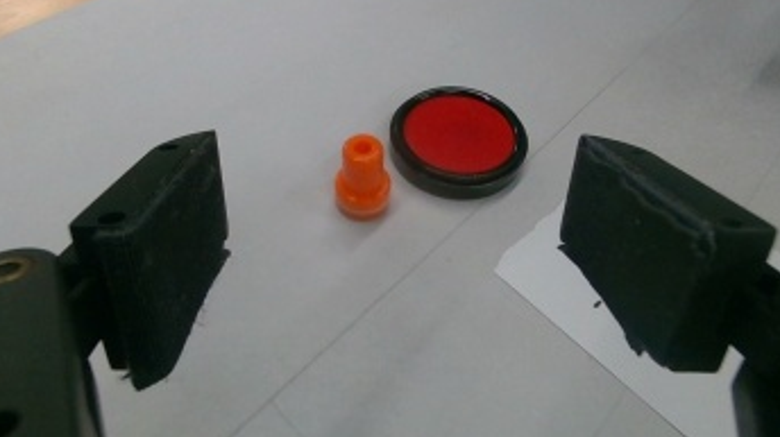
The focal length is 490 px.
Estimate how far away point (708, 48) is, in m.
0.31
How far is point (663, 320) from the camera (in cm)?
8.2
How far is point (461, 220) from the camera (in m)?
0.23
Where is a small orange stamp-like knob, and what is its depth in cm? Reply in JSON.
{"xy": [363, 182], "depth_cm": 21.3}
